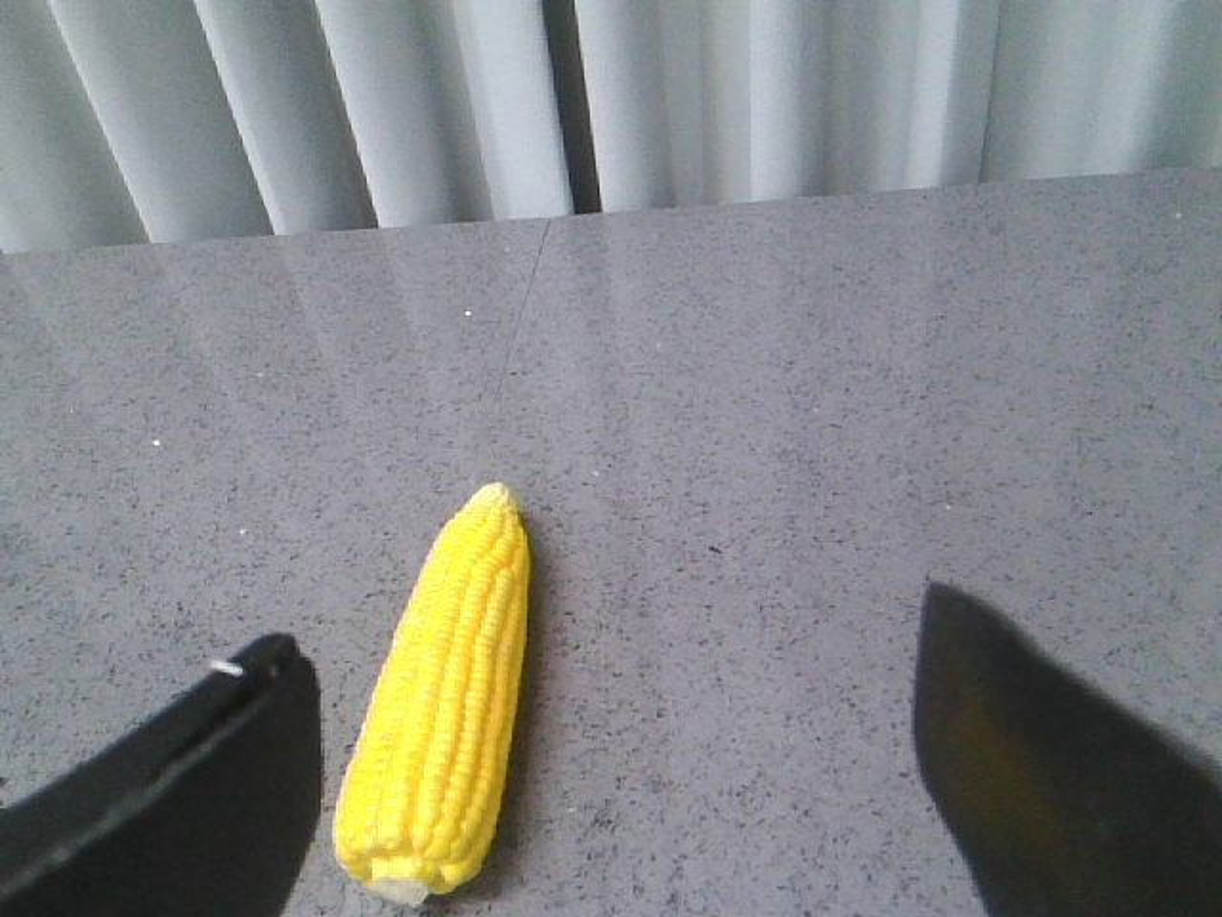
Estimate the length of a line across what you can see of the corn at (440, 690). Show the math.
True span ~ 4.8 cm
Edges: (383, 671), (515, 715)
Span in the image = sqrt((515 - 383)**2 + (715 - 671)**2) = 139 px
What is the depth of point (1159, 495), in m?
0.41
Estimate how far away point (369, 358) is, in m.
0.58
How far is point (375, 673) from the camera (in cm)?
38.5
